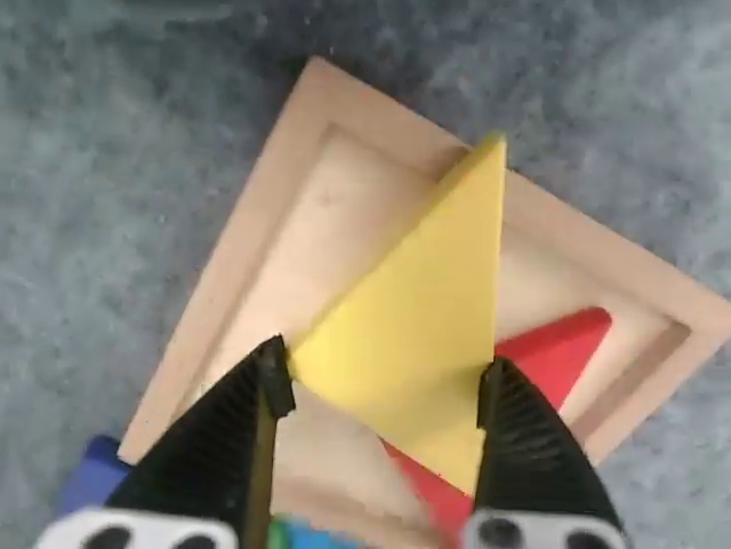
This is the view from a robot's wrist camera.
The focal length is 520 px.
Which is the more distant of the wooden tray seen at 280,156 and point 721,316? Farther: point 721,316
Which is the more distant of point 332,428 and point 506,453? Farther: point 332,428
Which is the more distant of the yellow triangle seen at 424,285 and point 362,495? Farther: point 362,495
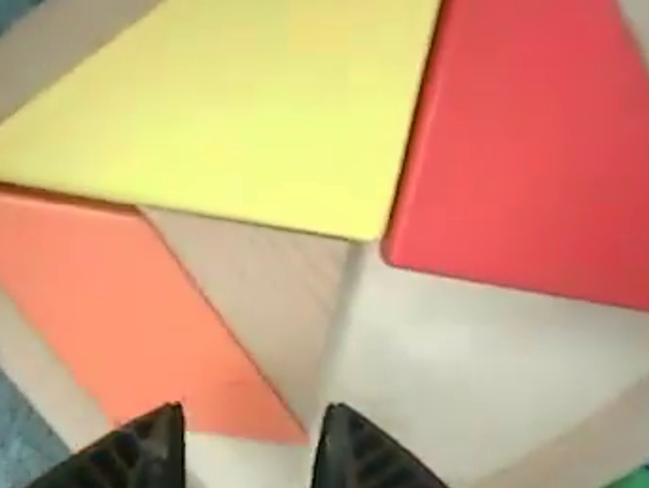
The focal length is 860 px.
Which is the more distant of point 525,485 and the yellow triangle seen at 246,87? Farther: point 525,485
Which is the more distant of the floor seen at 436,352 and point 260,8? Farther: the floor seen at 436,352
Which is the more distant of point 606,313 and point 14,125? Farther: point 606,313
